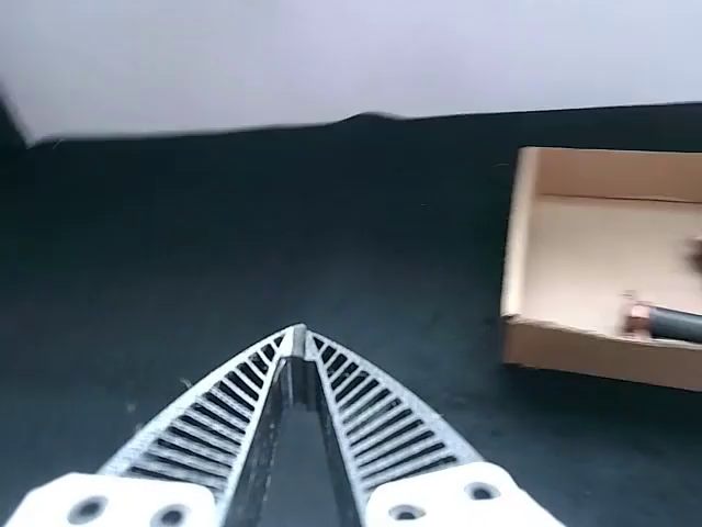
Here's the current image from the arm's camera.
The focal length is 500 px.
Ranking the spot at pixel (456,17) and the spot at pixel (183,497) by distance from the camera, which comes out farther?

spot at pixel (456,17)

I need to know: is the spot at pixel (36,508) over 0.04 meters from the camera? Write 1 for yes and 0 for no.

1

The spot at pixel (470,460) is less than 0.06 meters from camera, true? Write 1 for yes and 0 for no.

0

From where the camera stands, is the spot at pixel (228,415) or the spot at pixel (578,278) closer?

spot at pixel (228,415)

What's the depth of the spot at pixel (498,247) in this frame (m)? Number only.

0.326

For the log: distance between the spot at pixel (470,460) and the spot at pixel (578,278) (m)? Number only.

0.251

